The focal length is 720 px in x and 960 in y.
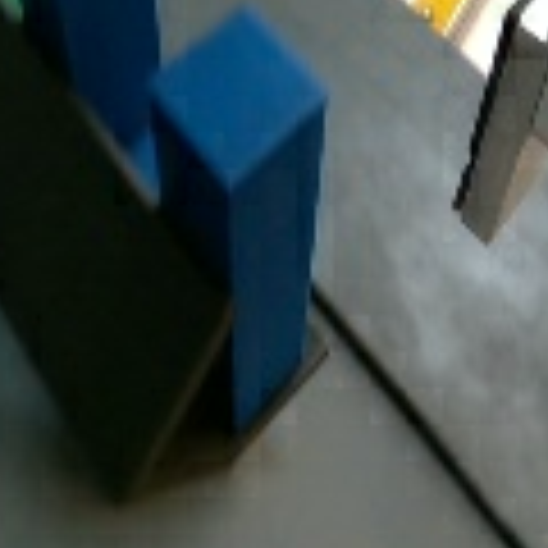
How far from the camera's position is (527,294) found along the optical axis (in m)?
0.423

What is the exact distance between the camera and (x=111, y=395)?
0.187m

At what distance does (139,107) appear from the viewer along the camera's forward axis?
228 millimetres

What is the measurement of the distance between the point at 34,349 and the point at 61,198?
0.032 m

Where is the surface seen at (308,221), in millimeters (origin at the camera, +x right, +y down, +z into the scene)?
(9, -11, 186)

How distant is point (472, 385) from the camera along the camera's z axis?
15.57 inches

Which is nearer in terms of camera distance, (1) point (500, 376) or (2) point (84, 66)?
(2) point (84, 66)

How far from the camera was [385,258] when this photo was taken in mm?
426

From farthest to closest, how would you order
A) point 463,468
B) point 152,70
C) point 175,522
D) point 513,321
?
point 513,321
point 463,468
point 152,70
point 175,522

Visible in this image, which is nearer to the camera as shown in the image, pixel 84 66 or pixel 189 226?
pixel 189 226

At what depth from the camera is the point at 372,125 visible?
1.545 feet

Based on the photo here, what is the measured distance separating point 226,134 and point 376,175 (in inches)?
12.19

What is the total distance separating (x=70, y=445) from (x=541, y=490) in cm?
26.9

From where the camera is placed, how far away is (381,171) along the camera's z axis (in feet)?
1.495

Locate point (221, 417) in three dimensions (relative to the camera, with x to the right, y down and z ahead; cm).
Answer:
(-1.6, 3.3, 22.7)

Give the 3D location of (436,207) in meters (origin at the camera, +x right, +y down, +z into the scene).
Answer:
(0.102, -0.032, 0.446)

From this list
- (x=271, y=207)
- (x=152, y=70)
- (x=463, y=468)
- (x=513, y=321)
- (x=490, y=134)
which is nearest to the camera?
(x=490, y=134)

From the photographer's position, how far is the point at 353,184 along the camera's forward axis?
0.449 meters

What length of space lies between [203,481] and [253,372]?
0.095ft

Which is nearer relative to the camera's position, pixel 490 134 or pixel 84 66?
pixel 490 134

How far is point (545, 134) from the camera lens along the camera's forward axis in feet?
0.353

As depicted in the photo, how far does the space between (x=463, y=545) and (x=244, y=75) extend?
0.740 ft
